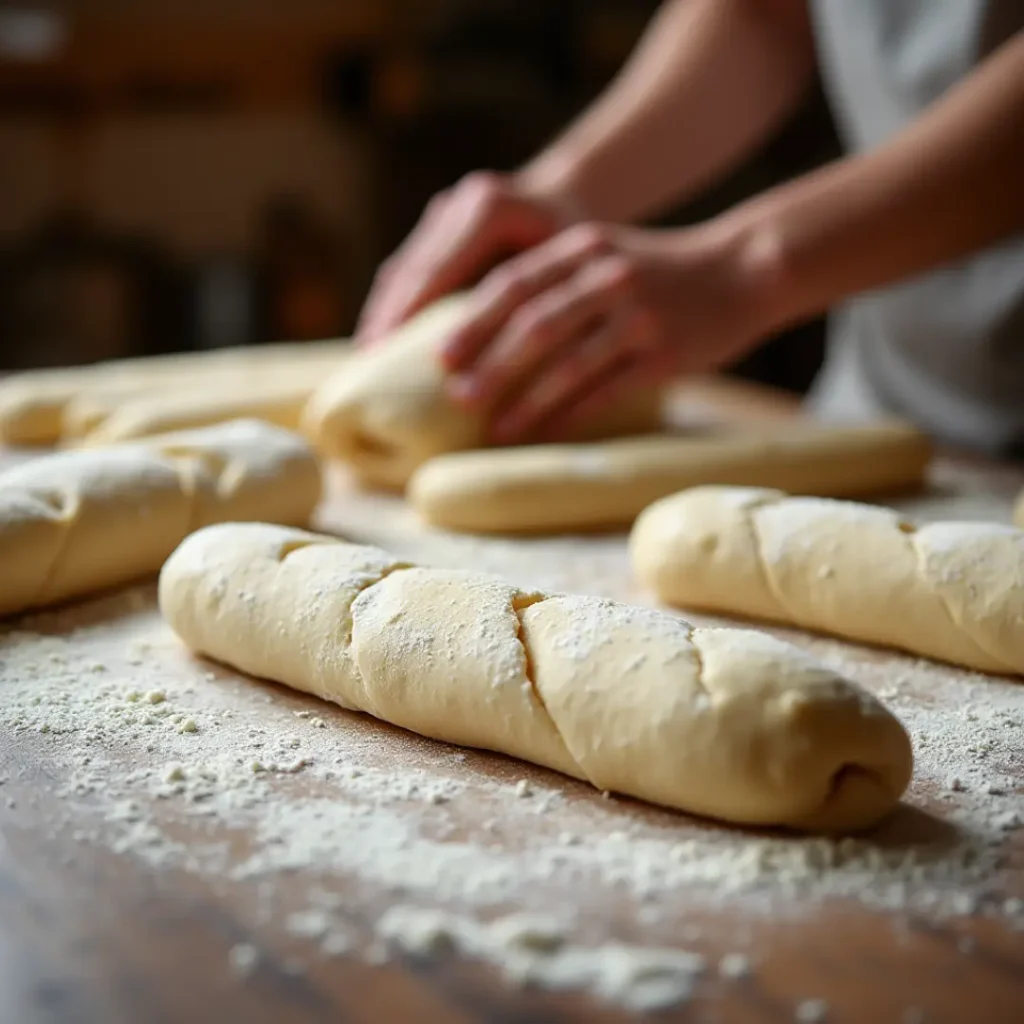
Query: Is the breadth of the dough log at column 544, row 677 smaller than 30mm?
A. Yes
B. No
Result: B
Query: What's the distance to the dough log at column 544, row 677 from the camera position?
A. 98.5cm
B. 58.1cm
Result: B
